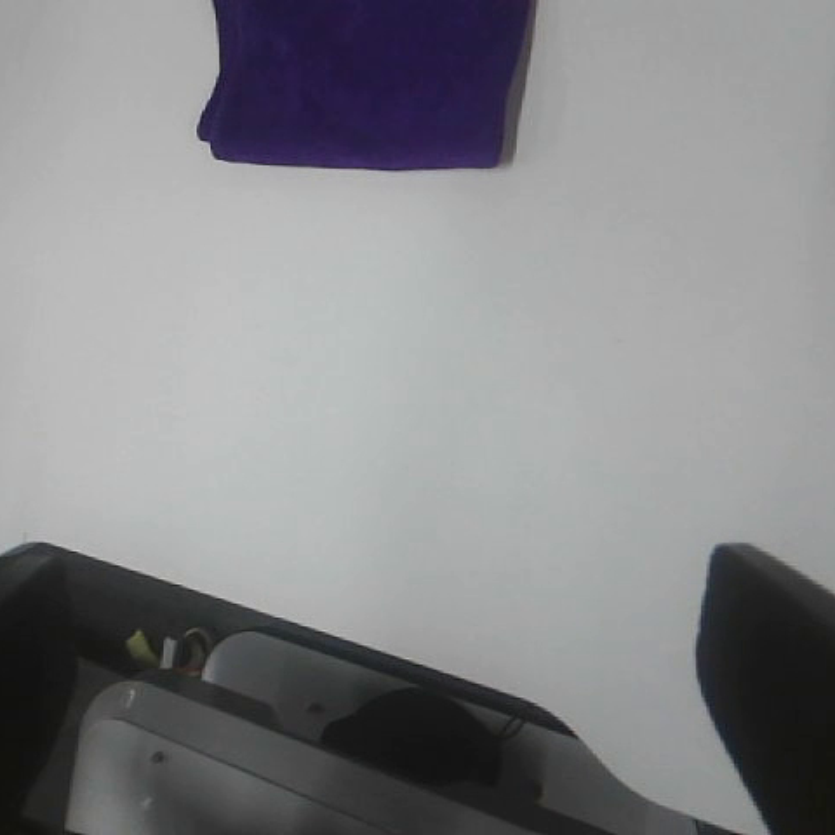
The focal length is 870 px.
### Along the approach direction, how far must the gripper still advance to reach the purple towel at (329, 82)? Roughly is fine.
15 inches

### Which way to the purple towel from the tool tip, left or right?
Left

### How far vertically does the purple towel sit from the gripper's forward line, in the gripper's own frame? Roughly is fine.
Up 2 inches

